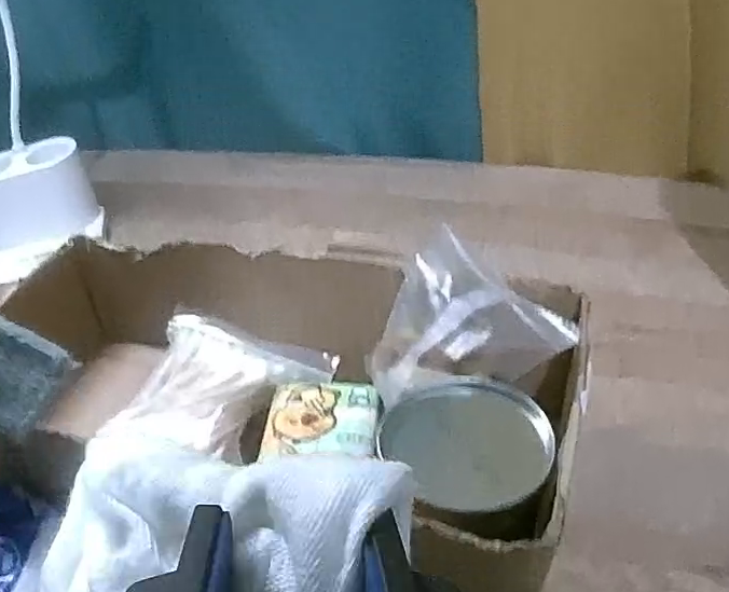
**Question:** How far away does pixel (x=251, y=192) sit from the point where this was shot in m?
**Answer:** It's about 0.505 metres away.

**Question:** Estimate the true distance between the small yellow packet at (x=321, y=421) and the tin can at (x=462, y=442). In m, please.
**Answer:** It's about 0.077 metres.

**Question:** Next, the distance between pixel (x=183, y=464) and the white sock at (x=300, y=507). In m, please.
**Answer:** Close to 0.033 metres.

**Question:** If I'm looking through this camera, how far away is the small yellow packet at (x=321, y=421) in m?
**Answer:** 0.260 metres.

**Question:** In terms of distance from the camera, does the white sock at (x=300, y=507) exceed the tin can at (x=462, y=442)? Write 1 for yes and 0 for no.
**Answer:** 0

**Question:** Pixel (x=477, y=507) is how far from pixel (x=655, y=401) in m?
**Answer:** Roughly 0.158 metres in a straight line.

